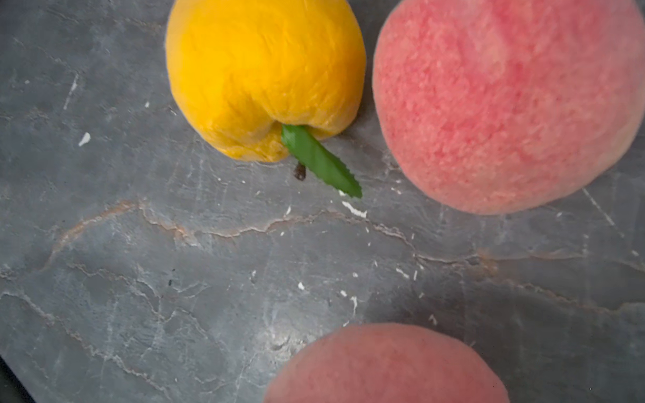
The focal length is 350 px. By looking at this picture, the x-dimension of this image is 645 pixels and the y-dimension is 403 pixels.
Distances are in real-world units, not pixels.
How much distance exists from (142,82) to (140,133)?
1.34 inches

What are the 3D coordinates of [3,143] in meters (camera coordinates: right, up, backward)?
(-0.238, 0.041, -0.315)

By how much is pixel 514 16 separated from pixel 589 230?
0.084 m

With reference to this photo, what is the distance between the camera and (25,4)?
34.6 cm

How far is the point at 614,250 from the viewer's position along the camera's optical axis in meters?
0.111

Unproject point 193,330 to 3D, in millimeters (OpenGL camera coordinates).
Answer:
(-63, -61, -194)

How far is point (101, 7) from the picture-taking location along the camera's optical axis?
293 millimetres

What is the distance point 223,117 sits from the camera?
130 mm

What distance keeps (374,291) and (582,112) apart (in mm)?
103

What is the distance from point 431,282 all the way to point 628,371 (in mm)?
72

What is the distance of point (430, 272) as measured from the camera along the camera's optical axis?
0.141 meters

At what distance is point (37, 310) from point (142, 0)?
7.97 inches

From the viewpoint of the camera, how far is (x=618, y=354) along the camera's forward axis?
0.346 ft

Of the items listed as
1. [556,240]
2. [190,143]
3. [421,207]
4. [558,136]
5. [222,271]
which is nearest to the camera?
[558,136]

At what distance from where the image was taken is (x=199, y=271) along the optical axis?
19.9 centimetres

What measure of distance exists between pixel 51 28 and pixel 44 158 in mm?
106

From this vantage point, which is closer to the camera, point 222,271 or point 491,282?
point 491,282

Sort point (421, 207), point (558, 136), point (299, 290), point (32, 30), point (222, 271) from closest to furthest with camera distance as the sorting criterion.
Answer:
point (558, 136)
point (421, 207)
point (299, 290)
point (222, 271)
point (32, 30)

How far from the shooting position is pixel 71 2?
12.34 inches

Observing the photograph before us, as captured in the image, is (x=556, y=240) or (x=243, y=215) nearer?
(x=556, y=240)

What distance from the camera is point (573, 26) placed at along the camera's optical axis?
0.228 feet

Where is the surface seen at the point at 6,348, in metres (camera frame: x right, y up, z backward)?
(-0.196, -0.087, -0.262)

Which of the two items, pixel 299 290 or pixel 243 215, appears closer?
pixel 299 290
